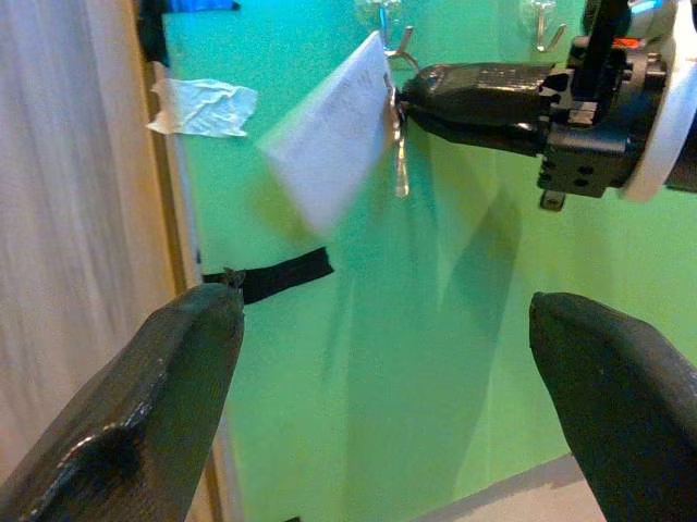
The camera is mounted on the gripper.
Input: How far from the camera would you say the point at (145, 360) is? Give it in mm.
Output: 65 mm
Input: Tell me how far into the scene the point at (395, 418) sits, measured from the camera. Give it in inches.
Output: 10.6 in
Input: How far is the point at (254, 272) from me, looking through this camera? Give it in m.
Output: 0.218 m
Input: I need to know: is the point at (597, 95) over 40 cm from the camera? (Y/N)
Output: N
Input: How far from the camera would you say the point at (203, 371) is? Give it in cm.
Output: 7.7 cm
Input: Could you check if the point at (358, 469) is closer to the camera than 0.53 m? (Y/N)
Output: Y
